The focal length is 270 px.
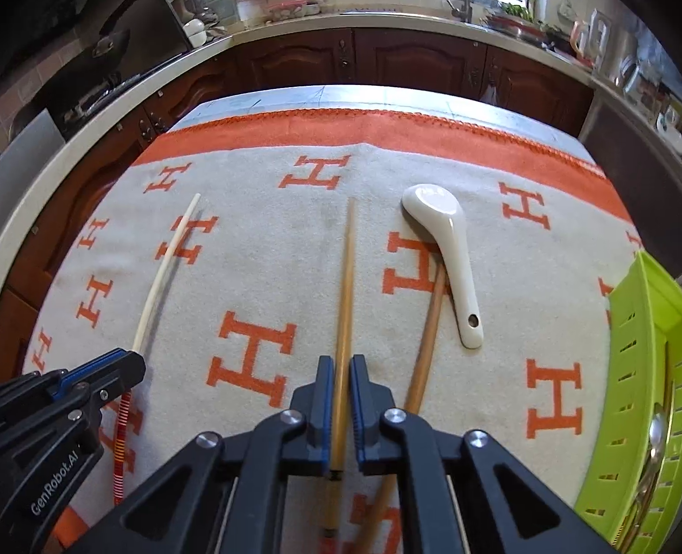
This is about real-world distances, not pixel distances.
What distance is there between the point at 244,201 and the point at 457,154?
0.189m

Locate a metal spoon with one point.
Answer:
(656, 435)

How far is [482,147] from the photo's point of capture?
221mm

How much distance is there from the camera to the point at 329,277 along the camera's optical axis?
0.153m

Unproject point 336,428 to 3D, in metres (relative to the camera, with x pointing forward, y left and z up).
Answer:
(0.105, 0.002, -0.066)

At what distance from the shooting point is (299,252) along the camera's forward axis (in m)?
0.164

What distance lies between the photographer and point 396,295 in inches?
5.69

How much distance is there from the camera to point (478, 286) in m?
0.144

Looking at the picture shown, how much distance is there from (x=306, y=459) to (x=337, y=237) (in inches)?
5.12

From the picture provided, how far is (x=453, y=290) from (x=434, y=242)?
3.8cm

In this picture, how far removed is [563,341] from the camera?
120mm

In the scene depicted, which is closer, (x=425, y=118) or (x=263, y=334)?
(x=263, y=334)

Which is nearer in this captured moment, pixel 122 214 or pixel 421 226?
pixel 421 226

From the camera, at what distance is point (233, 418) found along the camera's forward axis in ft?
0.377

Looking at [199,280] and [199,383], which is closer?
[199,383]

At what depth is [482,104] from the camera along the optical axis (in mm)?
292

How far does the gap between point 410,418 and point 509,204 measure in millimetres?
182

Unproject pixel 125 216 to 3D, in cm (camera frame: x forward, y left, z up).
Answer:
(21.4, 22.6, 6.8)
